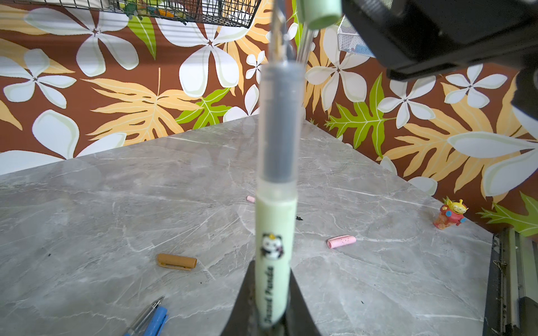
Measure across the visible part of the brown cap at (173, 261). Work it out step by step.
Physical size: about 6.0 cm
Edges: (156, 259), (196, 265)
Size in the image = sqrt((196 - 156)^2 + (265 - 259)^2) = 40 px
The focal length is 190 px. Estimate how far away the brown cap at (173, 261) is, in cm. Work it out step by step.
Depth = focal length * physical size / size in the image = 190 * 6.0 / 40 = 28.5 cm
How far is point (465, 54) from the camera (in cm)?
7.9
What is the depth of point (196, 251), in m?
0.31
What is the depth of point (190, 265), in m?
0.29
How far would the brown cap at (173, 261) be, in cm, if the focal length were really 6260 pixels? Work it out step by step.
Depth = focal length * physical size / size in the image = 6260 * 6.0 / 40 = 939.0 cm
